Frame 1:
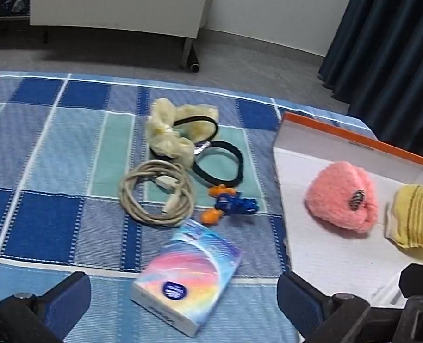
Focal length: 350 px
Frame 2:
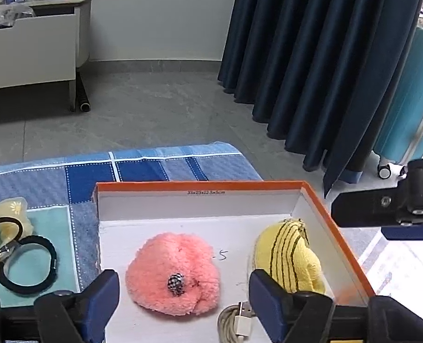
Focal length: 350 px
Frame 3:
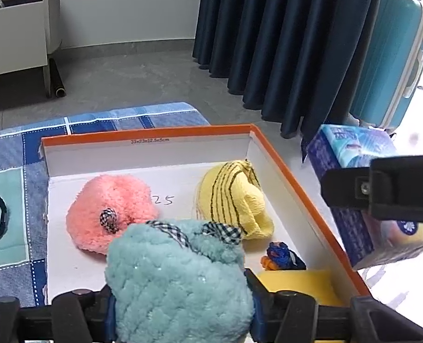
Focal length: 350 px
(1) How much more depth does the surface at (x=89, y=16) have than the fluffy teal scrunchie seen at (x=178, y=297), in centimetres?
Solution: 134.7 cm.
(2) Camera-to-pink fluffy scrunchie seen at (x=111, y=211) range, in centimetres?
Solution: 24.1 cm.
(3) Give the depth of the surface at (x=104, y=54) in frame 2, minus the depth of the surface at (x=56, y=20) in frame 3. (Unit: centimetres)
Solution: 39.0 cm.
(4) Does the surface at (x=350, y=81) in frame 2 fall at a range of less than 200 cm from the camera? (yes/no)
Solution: Yes.
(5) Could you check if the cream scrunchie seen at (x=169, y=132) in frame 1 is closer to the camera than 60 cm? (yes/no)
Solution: Yes.
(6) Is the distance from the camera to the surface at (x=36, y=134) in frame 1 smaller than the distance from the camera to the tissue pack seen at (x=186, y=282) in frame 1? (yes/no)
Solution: No.
